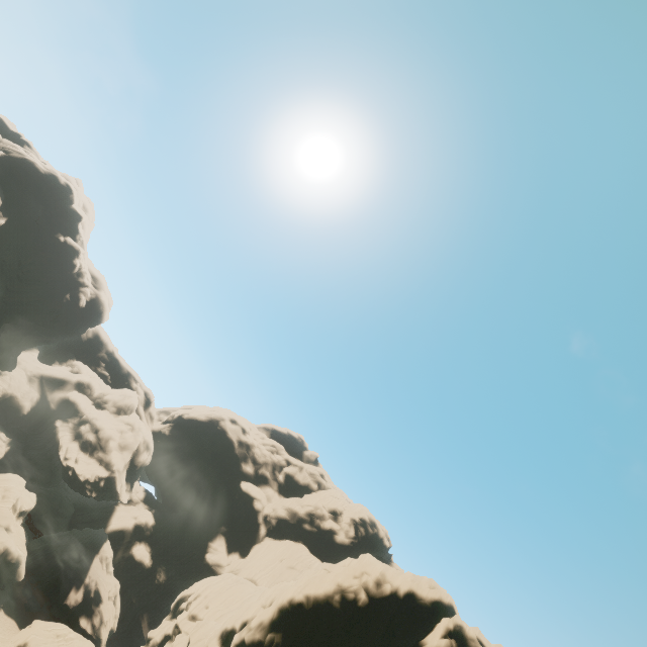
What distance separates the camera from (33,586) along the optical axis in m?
53.8

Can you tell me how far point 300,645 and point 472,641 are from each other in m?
14.0

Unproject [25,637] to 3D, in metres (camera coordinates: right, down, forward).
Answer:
(-34.48, 36.36, 37.47)

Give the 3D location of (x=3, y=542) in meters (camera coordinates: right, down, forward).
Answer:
(-43.70, 29.90, 44.19)

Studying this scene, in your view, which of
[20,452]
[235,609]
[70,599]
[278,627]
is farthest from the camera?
[20,452]

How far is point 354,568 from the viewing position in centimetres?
3017

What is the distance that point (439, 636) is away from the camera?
25.7 m

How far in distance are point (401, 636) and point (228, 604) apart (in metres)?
26.4

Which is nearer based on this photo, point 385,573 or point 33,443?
point 385,573

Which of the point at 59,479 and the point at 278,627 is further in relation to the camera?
the point at 59,479

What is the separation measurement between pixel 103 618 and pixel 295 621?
5391cm

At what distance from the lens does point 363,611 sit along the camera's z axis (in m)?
27.2

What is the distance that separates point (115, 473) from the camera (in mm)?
67375

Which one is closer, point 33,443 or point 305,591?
point 305,591

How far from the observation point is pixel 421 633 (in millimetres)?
27125

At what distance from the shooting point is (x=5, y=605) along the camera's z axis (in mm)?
46188

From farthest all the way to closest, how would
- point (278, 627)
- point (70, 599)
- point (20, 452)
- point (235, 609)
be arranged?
point (20, 452), point (70, 599), point (235, 609), point (278, 627)

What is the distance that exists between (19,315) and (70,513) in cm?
5089

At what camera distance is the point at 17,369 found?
231ft

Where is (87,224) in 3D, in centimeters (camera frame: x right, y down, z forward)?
(-5354, -2236, 7338)

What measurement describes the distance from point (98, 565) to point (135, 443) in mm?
23744

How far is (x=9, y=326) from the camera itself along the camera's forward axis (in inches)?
2130

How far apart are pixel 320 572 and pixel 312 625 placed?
14.9 feet
